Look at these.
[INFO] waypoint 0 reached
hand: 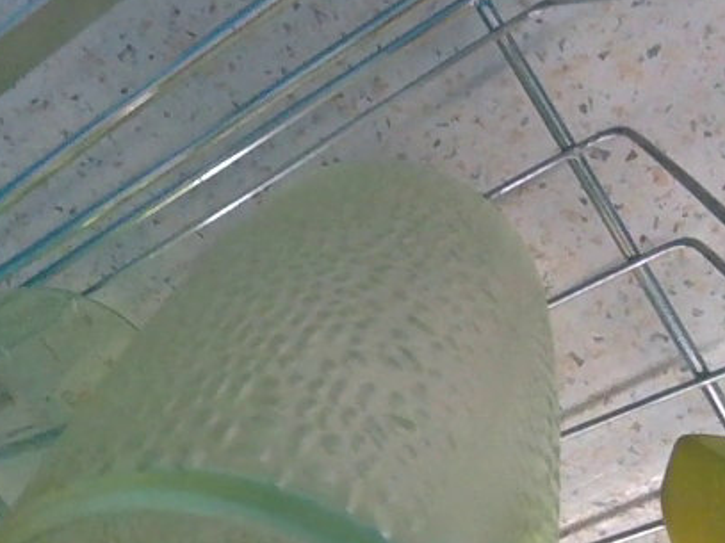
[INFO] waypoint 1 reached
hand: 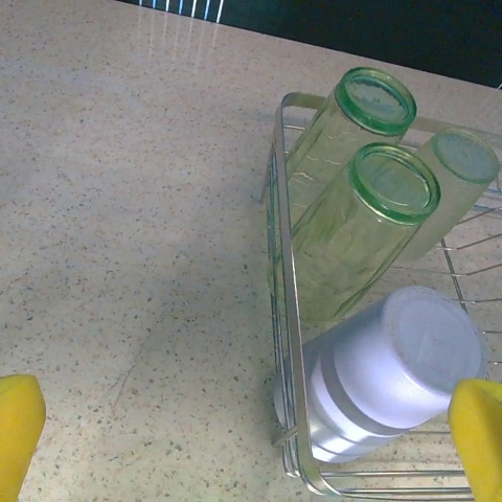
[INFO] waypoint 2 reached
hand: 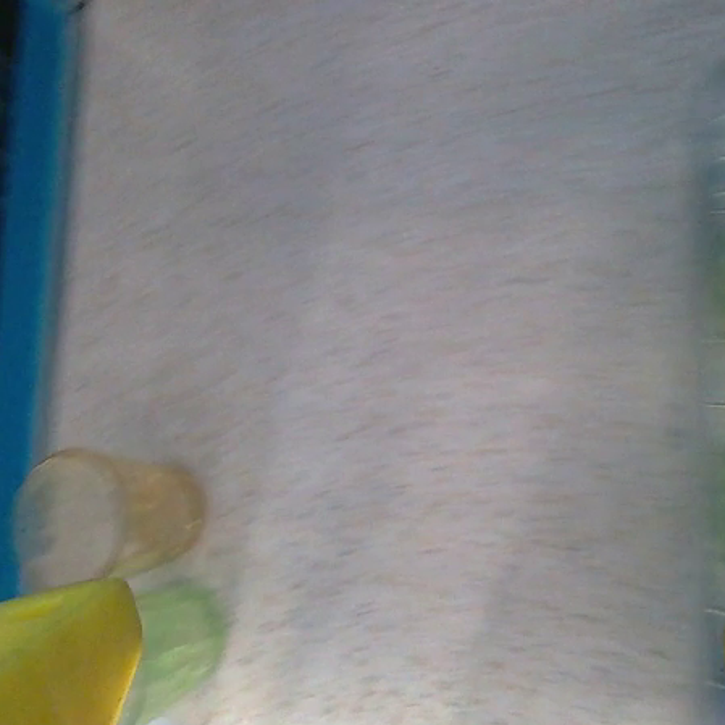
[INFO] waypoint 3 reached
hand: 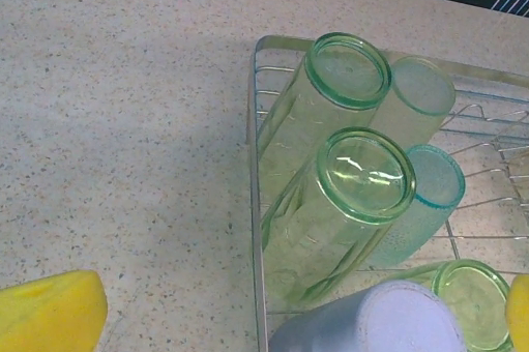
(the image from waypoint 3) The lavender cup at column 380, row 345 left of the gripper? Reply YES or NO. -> NO
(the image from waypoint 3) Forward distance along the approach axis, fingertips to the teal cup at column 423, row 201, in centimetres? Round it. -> about 17 centimeters
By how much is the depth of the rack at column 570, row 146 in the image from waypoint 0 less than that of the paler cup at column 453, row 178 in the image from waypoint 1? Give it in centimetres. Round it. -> 14 centimeters
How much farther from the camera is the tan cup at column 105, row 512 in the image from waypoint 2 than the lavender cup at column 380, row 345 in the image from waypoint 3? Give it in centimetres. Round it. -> 13 centimeters
